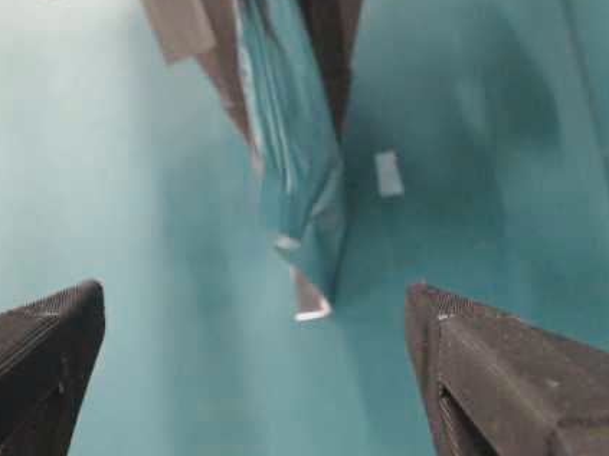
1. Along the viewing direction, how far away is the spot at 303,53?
26.4 cm.
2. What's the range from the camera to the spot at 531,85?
38.8 cm.
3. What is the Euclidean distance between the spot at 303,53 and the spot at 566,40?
17.1 cm.
